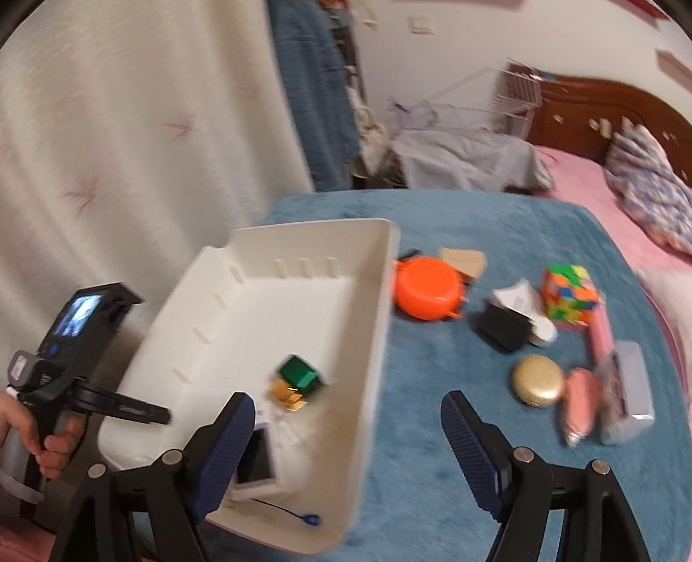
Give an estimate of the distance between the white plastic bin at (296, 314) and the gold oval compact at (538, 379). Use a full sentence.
From the white plastic bin at (296, 314) to the gold oval compact at (538, 379) it is 28.0 cm.
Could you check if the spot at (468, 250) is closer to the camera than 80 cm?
Yep
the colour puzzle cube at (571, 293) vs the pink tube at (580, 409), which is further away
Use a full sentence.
For the colour puzzle cube at (571, 293) versus the pink tube at (580, 409), the deeper object is the colour puzzle cube.
